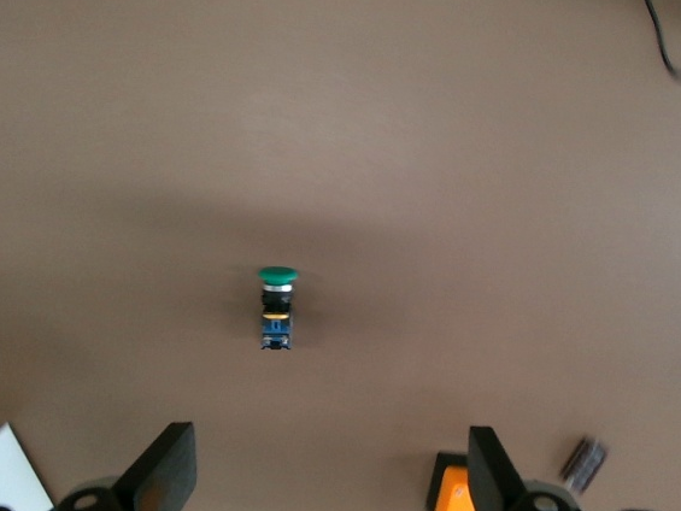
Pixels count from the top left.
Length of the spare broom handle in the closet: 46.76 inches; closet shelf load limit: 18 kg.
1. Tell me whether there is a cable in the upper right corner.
Yes, a dark one.
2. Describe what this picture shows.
A small device with a round green top sits on a plain brown surface, with black gripper fingers, an orange object and a dark cylindrical item along the bottom edge.
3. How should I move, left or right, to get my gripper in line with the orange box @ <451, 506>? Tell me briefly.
To center on the orange box @ <451, 506>, the arm must translate right.
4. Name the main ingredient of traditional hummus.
Chickpeas
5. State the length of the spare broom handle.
46.76 inches
